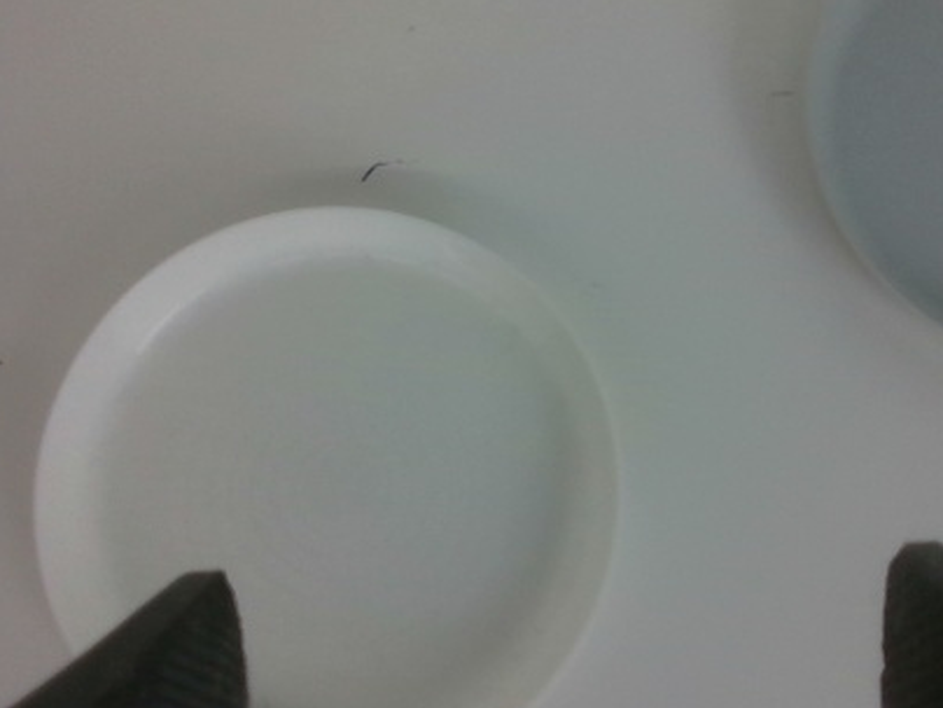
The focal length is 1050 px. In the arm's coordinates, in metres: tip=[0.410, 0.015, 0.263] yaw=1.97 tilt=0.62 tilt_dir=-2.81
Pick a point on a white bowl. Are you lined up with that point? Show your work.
White bowl: at (332, 463)
Where the gripper would land if lowered vertically: (530, 622)
Offset right in the picture ≈ -0.065 m
Offset up in the picture ≈ 0.055 m
Picture right, in the arm's axes = (cos(yaw), sin(yaw)) = (cos(1.97), sin(1.97)) = (-0.389, 0.921)
Picture up, in the arm's axes = (-sin(yaw), cos(yaw)) = (-0.921, -0.389)
Move = offset right * picture right + offset up * picture up = -0.065 * (-0.389, 0.921) + 0.055 * (-0.921, -0.389) = (-0.025, -0.081) m
Target = tip + move = (0.410, 0.015) + (-0.025, -0.081) = (0.385, -0.066) m
Distance to move = sqrt((-0.025)^2 + (-0.081)^2) = 0.085 m
Lined up (within 0.02 m)? 0.085 >= 0.02, so no
